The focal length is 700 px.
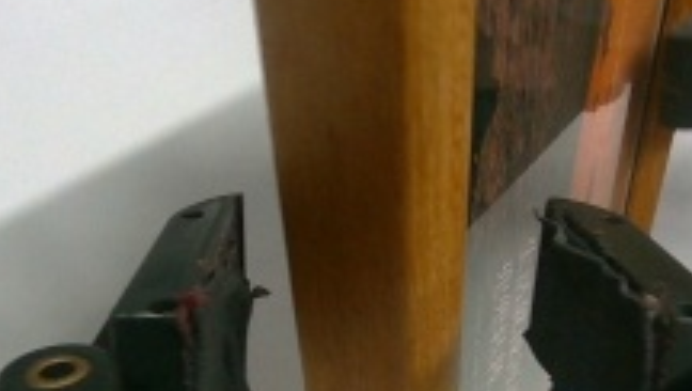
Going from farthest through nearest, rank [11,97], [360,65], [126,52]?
[126,52] > [11,97] > [360,65]

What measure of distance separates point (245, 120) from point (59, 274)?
8.8 centimetres

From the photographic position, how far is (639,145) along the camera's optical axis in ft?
0.500

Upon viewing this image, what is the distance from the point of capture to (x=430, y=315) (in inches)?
2.90

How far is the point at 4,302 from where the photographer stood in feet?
0.571

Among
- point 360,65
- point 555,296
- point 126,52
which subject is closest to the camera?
point 360,65

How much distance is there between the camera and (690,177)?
316 mm

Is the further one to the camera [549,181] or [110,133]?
[110,133]

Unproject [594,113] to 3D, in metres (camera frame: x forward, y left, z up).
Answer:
(0.116, -0.041, 0.013)

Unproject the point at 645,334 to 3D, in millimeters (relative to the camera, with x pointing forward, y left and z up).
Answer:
(75, -33, -15)

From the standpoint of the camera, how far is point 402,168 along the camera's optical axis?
0.065 metres

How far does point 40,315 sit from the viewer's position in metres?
0.175

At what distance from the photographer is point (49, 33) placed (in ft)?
0.796

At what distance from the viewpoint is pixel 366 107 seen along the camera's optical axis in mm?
69

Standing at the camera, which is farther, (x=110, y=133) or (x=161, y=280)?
(x=110, y=133)

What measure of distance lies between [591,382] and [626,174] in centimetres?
7.7

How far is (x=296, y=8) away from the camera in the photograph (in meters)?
0.065

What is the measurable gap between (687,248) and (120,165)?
0.723 ft

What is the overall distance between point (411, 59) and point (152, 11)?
221mm

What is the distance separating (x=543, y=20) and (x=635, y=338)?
4.8 centimetres

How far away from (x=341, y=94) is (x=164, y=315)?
29mm

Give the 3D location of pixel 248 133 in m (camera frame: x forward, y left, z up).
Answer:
(0.242, 0.034, 0.022)

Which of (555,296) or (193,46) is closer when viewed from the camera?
(555,296)
